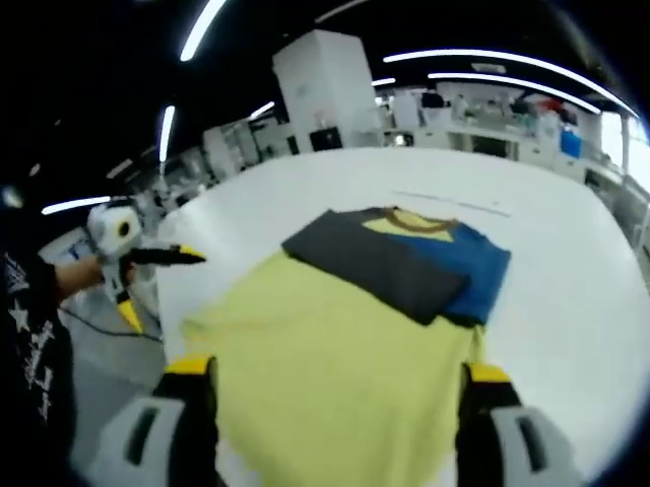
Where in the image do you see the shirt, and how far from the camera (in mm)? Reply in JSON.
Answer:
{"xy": [335, 374], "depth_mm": 180}

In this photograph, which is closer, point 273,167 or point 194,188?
point 273,167

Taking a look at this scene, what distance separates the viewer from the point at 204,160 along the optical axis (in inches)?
174.14

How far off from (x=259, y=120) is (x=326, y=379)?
6618 mm

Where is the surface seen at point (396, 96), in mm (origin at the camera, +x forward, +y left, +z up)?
(1757, -690, 1839)

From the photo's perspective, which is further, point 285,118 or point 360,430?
point 285,118

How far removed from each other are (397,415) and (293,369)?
4.33 inches

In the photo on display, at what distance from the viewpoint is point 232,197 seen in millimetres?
887

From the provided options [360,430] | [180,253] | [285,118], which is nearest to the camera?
[360,430]

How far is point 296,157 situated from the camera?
141.8 cm

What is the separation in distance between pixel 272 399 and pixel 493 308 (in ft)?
0.816

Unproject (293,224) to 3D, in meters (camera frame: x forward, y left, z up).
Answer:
(0.457, 0.090, 0.083)

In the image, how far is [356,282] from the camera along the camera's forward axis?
26.7 centimetres

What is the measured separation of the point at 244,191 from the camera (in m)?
0.908

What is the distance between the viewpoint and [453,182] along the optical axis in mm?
480

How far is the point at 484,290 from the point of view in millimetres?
197

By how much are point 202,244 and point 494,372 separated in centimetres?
64.8

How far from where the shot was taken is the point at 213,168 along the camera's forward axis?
4654 millimetres
